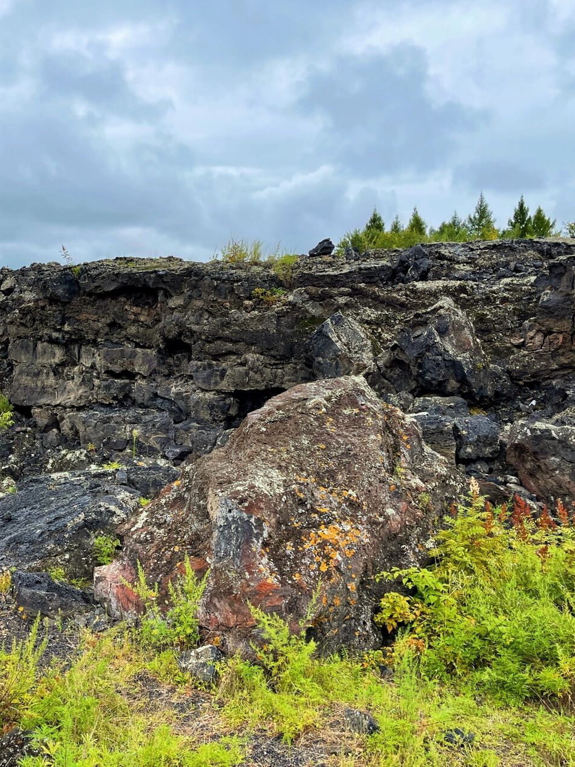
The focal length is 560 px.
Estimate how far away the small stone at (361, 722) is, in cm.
366.8
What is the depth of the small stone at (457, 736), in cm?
353.3
